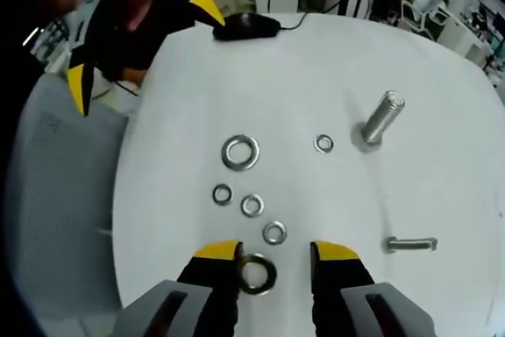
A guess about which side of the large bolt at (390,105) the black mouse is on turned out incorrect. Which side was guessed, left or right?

right

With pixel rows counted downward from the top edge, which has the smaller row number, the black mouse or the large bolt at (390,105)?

the black mouse

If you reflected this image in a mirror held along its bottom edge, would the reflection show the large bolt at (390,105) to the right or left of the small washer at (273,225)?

right

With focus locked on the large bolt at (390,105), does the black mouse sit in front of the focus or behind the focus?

behind the focus

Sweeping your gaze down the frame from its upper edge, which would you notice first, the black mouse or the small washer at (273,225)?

the black mouse

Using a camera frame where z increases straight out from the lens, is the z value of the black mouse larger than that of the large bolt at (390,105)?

yes

